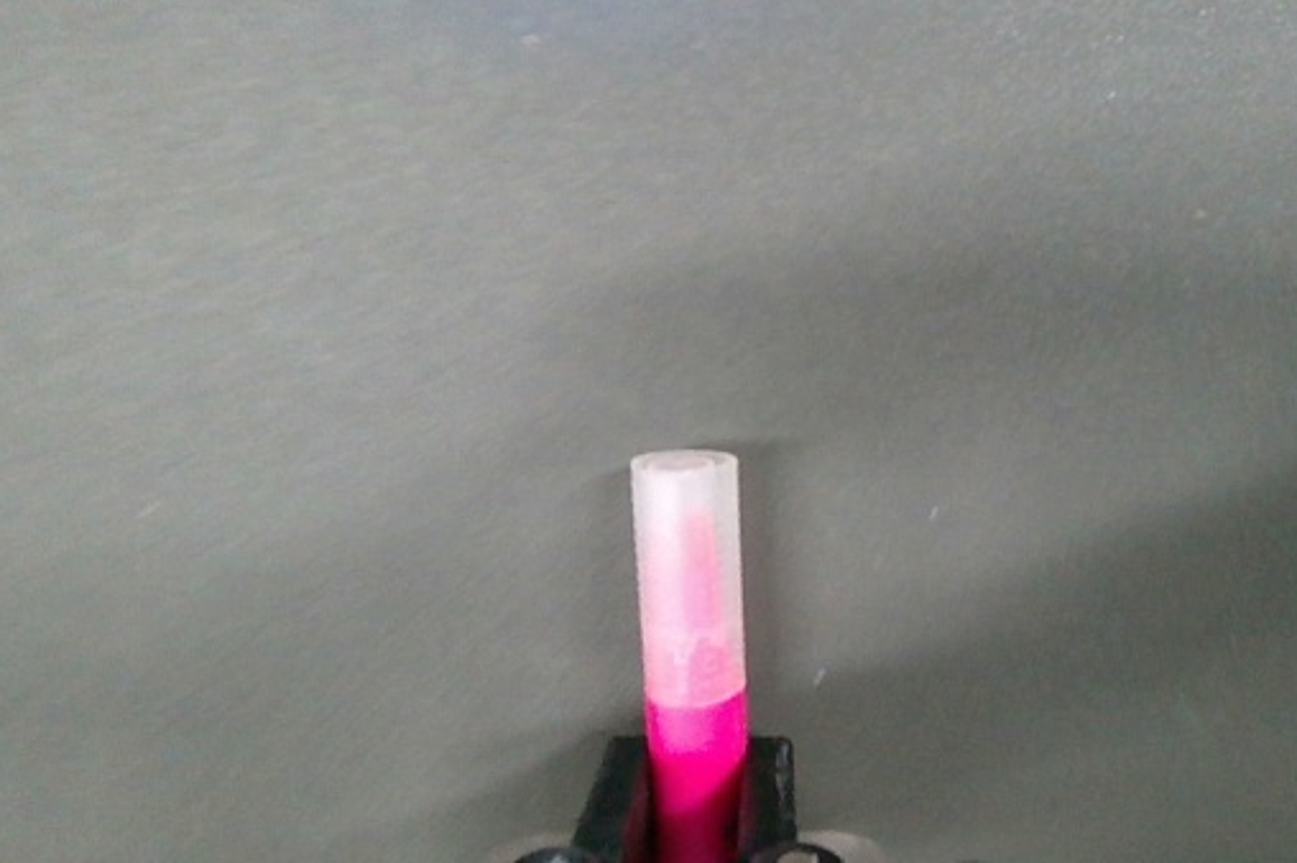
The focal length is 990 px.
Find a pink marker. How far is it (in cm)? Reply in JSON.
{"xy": [685, 491], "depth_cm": 14.1}
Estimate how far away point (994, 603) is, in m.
0.167
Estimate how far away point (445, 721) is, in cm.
16.8
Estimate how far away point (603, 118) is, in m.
0.147
